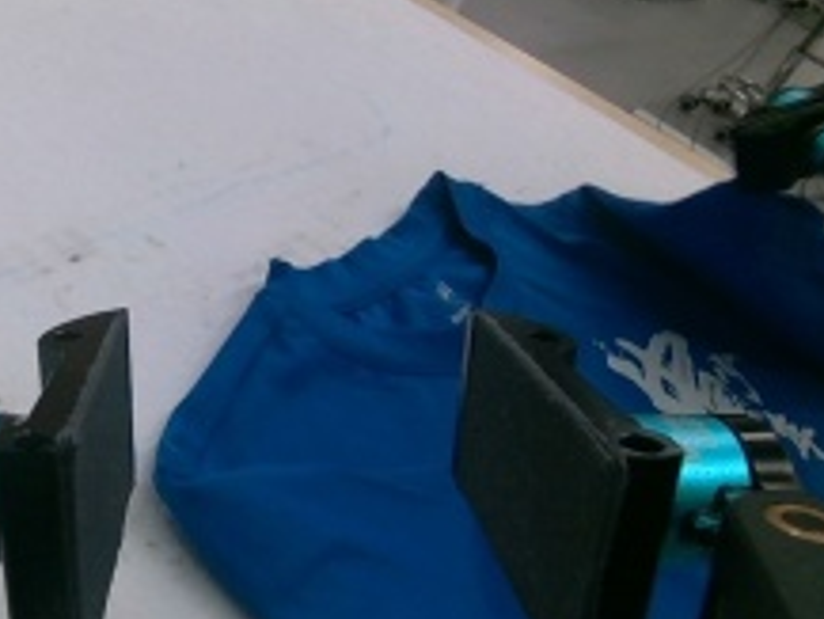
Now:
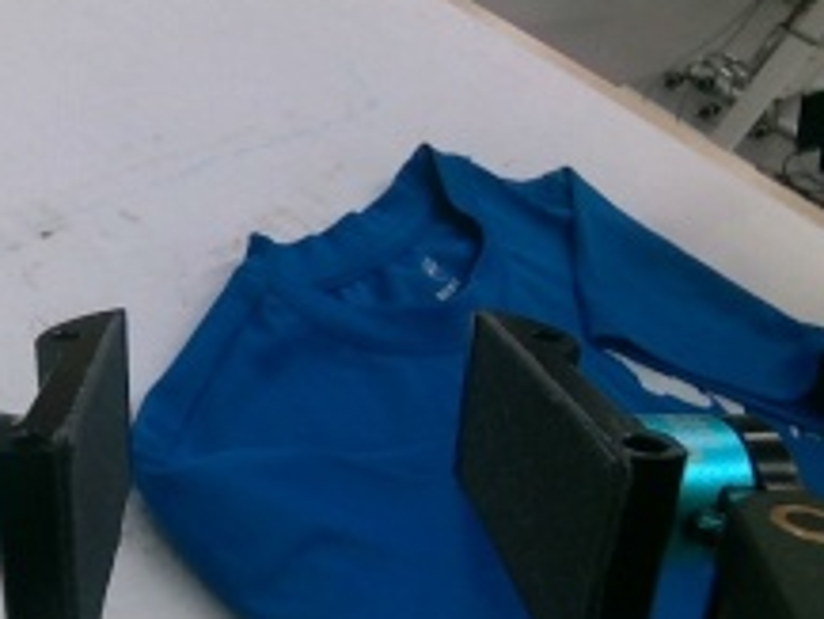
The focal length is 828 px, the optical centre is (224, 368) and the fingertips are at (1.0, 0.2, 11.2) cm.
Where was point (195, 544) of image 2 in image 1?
[219, 556]
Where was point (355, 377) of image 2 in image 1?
[371, 397]
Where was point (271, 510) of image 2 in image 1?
[291, 524]
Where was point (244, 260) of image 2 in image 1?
[266, 283]
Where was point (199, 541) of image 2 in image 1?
[222, 552]
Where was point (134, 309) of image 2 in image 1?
[155, 326]
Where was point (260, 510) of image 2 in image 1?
[280, 524]
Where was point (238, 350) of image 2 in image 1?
[259, 371]
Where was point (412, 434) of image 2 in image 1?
[425, 453]
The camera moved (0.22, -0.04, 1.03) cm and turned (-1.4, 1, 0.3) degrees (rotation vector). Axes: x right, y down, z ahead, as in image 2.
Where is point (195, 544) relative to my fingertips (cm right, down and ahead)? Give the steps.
Same point in image 1: (219, 556)
Lens distortion: small
Corrected for the turn = (219, 556) rotated by (1.4, -1, -0.3) degrees = (206, 535)
Disparity in x = 206 - 195 = 11 px
Pixels from centre = 206 - 224 = -18 px
Depth = (focal length * move right - pixels from centre * move ahead) / disparity = (828 * 0.22 - (-18) * 1.03) / 11 = (182.16 - (-18.54)) / 11 = 200.7 / 11 = 18.2 cm
Right of the camera = (x - centre x) * depth / focal length = (195 - 224) * 18.2 / 828 = -0.6 cm
Down from the camera = (y - centre y) * depth / focal length = (544 - 368) * 18.2 / 828 = 3.9 cm
From the fingertips = (right, down, depth) - fingertips = (-0.6, 3.9, 18.2) - (1.0, 0.2, 11.2) = (-1.6, 3.7, 7.0) cm
Between the fingers? no
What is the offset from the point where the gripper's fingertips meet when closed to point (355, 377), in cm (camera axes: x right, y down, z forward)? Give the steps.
Same point in image 1: (371, 397)
Lens distortion: small
Corrected for the turn = (371, 397) rotated by (1.4, -1, -0.3) degrees = (356, 376)
Disparity in x = 356 - 355 = 1 px, too small to triangulate
Depth ~ 25.3 cm
Right of the camera = (x - centre x) * depth / focal length = (355 - 224) * 25.3 / 828 = 4.0 cm
Down from the camera = (y - centre y) * depth / focal length = (377 - 368) * 25.3 / 828 = 0.3 cm
From the fingertips = (right, down, depth) - fingertips = (4.0, 0.3, 25.3) - (1.0, 0.2, 11.2) = (3.0, 0.1, 14.1) cm
Between the fingers? no
